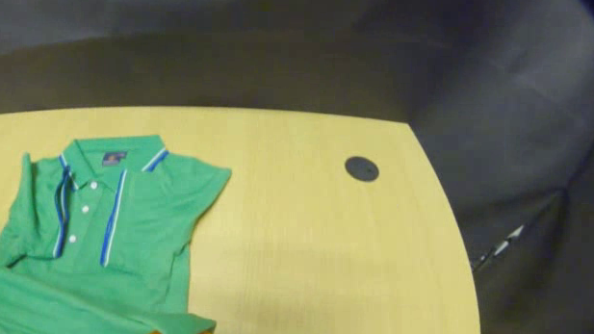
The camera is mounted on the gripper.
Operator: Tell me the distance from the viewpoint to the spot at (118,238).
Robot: Roughly 29.7 cm.
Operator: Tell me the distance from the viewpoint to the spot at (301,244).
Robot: Roughly 34.9 cm.
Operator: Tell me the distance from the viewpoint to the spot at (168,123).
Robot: Roughly 48.5 cm.
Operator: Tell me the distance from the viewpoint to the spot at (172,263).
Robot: Roughly 29.1 cm.
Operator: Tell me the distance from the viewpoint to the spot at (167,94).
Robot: Roughly 49.2 cm.
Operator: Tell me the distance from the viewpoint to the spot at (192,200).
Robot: Roughly 36.1 cm.
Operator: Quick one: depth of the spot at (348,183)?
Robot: Roughly 44.2 cm.
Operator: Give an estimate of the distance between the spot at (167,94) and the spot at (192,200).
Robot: Roughly 25.0 cm.
